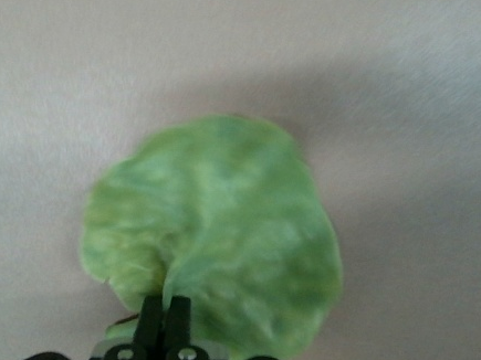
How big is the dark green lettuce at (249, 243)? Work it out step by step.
True size ≈ 9.6 cm
Opposite edges: (111, 168), (338, 291)
Size in the image = √((338 - 111)² + (291 - 168)²) = 258 px
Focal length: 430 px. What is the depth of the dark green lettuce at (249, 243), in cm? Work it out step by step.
Distance = focal length · true size / size in the image = 430 · 9.6 / 258 = 16.0 cm
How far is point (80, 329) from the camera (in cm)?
17.7
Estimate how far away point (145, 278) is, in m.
0.16
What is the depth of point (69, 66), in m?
0.16
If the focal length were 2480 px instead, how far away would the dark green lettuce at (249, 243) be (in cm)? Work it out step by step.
Distance = focal length · true size / size in the image = 2480 · 9.6 / 258 = 92.3 cm
